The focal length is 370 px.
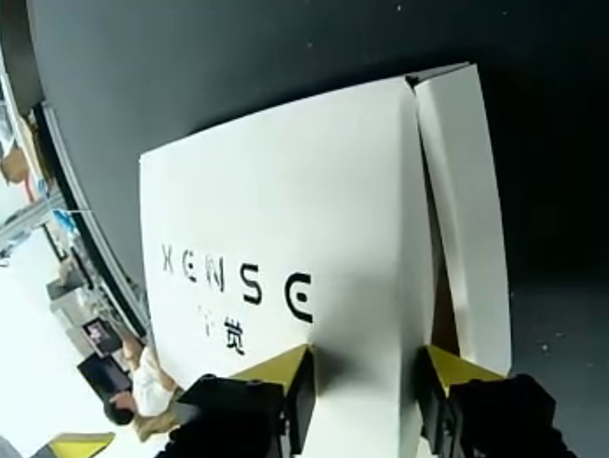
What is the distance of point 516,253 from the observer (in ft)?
0.408

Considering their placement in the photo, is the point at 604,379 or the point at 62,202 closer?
the point at 604,379

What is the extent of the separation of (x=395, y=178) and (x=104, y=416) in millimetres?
3574

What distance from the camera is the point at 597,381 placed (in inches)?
4.77

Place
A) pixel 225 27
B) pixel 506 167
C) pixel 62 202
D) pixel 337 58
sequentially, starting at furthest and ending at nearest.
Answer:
pixel 62 202 > pixel 225 27 > pixel 337 58 > pixel 506 167

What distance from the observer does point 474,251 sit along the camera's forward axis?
9.9 cm

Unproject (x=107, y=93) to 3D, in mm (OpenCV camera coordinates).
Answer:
(-206, -131, 321)

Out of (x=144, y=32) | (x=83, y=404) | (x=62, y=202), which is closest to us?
(x=144, y=32)

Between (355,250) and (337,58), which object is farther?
(337,58)

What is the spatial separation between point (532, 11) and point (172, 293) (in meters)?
0.216

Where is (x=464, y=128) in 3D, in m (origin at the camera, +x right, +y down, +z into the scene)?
(0.045, -0.028, 0.095)

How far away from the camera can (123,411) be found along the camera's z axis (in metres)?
1.980

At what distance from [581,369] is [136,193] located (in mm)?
417

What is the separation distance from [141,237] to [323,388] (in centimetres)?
40.2

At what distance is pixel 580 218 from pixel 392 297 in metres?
0.073

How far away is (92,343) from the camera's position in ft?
8.587

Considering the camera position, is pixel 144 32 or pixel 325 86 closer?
pixel 325 86

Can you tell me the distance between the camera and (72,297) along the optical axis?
2644 mm

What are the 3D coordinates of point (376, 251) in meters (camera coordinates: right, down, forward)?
(0.019, 0.006, 0.095)

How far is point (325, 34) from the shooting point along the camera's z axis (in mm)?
133

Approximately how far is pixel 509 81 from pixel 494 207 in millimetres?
43

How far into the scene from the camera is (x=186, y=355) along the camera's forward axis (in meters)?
0.206

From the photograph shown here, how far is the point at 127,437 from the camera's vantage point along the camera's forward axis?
2.601 meters
